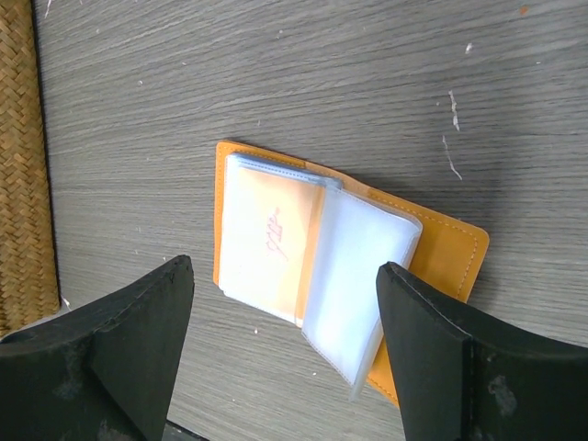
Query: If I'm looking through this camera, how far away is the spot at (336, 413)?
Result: about 25.8 cm
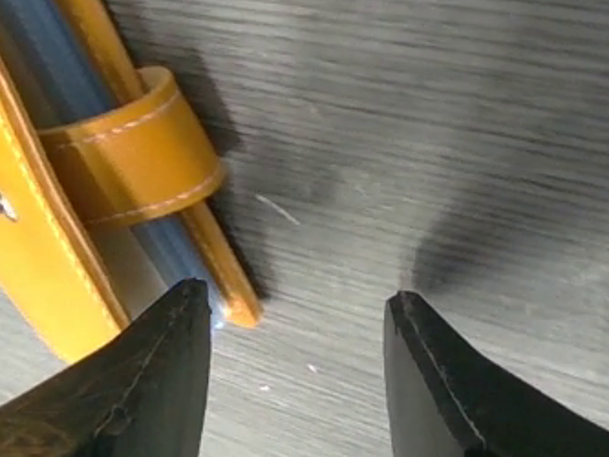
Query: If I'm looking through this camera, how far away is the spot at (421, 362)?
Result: about 10.1 cm
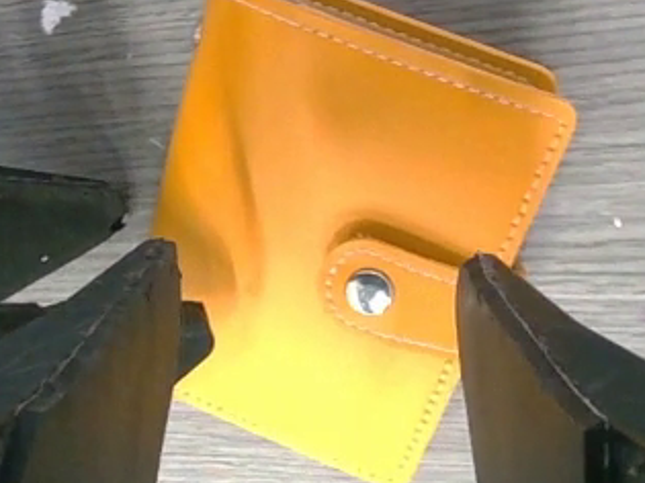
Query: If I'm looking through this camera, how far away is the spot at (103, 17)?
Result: about 19.7 cm
